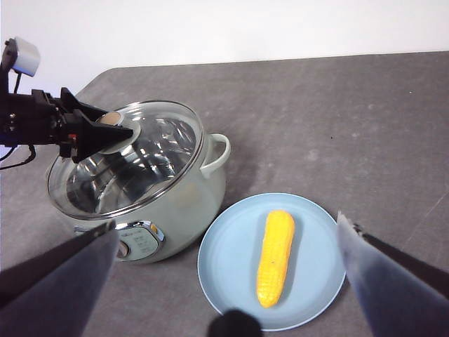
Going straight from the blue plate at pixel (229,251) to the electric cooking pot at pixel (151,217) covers 129 mm.
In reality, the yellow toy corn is 35 mm wide.
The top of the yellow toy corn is 39 mm above the table.
